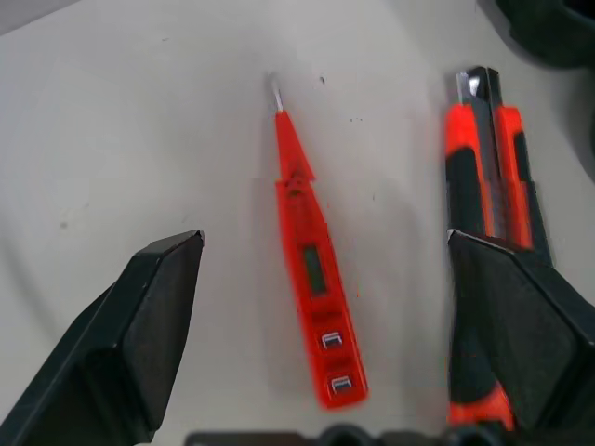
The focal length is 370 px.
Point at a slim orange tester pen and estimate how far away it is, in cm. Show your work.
Location: (309, 255)
Endpoints: (275, 116), (345, 405)
Span in the image = sqrt((345 - 275)^2 + (405 - 116)^2) = 297 px
Real span ≈ 10.9 cm
Depth = focal length * real span / span in the image = 370 * 10.9 / 297 = 13.6 cm
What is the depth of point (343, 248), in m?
0.139
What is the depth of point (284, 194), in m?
0.136
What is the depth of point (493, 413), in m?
0.115
